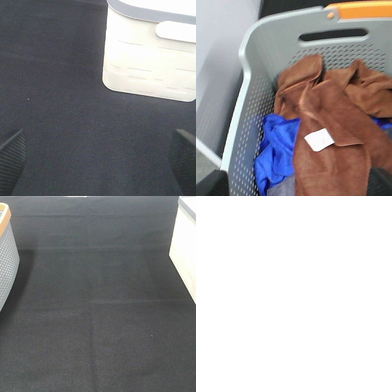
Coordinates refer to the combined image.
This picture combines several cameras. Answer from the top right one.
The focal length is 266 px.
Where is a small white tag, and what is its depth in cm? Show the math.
Pixel: (318, 139)
Endpoints: (309, 145), (329, 133)
Size in the image = sqrt((329 - 309)^2 + (145 - 133)^2) = 23 px
Real size ≈ 3.3 cm
Distance from the camera = focal length * real size / size in the image = 266 * 3.3 / 23 = 38.2 cm
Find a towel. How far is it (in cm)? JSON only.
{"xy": [335, 173], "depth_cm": 35.7}
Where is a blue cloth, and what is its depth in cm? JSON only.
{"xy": [276, 146], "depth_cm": 42.1}
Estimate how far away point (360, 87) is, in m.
0.465
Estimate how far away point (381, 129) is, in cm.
42.1
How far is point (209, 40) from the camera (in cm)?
55.0
